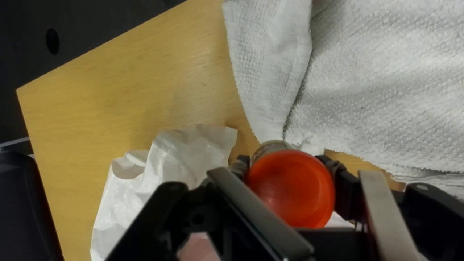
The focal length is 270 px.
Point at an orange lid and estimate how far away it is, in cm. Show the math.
Location: (289, 178)
Edge pixels: (262, 156), (330, 216)
Apparent span = √((330 − 262)² + (216 − 156)²) = 91 px
Physical span ≈ 4.4 cm
Depth = focal length × physical span ÷ apparent span = 270 × 4.4 ÷ 91 = 13.1 cm
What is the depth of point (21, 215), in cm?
77.8
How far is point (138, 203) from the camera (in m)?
0.29
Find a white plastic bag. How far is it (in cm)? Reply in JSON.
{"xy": [189, 150], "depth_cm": 25.6}
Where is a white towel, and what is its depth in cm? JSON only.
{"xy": [355, 92], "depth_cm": 23.4}
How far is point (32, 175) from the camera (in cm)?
80.6
